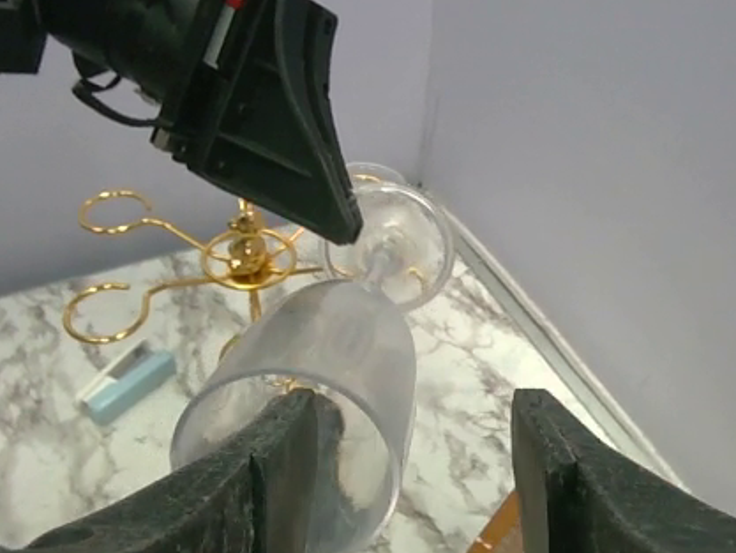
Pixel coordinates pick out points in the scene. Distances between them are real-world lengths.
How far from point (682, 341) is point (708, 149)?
20.1 cm

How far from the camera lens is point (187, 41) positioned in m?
0.343

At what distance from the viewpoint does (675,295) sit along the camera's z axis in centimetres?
67.3

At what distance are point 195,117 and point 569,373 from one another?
0.613 meters

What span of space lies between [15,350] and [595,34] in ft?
2.369

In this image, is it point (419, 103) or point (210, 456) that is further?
point (419, 103)

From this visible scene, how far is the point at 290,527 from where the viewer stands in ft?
0.383

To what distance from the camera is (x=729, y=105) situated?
0.558 metres

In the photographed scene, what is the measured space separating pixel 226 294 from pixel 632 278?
497mm

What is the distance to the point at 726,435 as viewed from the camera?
0.651 metres

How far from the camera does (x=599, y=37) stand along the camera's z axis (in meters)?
0.681

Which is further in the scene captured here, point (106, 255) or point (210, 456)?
point (106, 255)

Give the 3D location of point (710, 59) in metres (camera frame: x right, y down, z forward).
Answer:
(0.289, -0.184, 0.566)

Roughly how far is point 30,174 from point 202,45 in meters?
0.598

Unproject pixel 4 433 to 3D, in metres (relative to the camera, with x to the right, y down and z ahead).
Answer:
(-0.373, 0.163, 0.750)

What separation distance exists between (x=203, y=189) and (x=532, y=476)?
0.895 m

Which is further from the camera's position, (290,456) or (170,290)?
(170,290)

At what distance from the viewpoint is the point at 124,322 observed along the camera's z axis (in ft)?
2.852

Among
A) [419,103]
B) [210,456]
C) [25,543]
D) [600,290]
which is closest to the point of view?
[210,456]

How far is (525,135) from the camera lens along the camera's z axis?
83.7 cm

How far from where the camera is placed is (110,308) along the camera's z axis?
0.884m

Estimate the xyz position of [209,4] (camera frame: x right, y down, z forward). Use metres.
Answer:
(-0.073, -0.127, 0.342)

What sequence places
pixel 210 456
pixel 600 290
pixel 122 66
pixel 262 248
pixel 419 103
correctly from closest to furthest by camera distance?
pixel 210 456
pixel 122 66
pixel 262 248
pixel 600 290
pixel 419 103
